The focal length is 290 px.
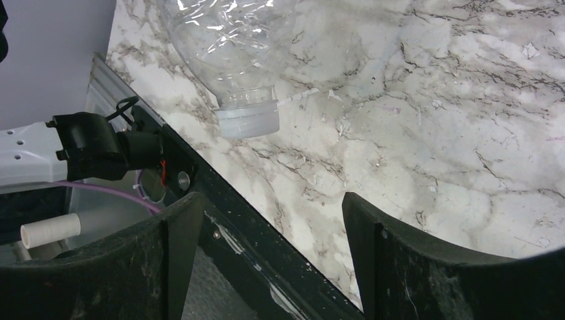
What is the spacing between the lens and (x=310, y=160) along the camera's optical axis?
1.060ft

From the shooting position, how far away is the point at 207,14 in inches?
4.73

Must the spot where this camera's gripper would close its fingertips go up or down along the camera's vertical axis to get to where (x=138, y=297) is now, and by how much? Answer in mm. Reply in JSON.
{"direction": "down", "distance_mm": 20}

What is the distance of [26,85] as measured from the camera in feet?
1.801

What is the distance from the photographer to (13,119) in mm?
564

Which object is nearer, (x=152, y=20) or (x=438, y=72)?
(x=438, y=72)

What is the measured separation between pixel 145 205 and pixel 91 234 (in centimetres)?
30.0

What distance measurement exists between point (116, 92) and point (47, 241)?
42.8 cm

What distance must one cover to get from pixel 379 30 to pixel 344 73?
0.162 ft

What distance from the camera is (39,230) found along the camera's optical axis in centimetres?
67.6

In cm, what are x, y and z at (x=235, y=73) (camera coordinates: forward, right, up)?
(13.1, -2.2, 4.0)

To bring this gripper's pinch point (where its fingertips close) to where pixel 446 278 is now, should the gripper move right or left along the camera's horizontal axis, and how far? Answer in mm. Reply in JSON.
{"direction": "right", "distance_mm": 39}

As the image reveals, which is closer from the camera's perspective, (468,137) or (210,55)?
(210,55)

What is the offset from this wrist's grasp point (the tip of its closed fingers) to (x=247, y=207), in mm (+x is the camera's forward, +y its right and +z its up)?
(240, -43, -42)

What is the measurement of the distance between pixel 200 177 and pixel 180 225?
33.7 cm

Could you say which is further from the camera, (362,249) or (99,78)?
(99,78)

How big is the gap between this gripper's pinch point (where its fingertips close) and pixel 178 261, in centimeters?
5.4

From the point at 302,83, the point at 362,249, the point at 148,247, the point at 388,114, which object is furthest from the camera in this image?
the point at 302,83

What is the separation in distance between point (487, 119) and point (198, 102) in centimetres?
35.2

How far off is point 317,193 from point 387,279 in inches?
9.18

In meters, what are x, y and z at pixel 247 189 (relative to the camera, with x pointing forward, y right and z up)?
(0.385, -0.049, -0.037)

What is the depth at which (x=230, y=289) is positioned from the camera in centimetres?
42.0

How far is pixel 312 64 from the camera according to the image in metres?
0.310

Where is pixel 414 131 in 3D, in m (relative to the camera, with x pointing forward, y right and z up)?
(0.258, 0.116, 0.028)

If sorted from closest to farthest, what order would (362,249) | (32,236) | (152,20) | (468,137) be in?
1. (362,249)
2. (468,137)
3. (152,20)
4. (32,236)

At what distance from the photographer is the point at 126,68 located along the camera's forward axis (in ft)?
1.756

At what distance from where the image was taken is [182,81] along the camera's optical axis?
44.2cm
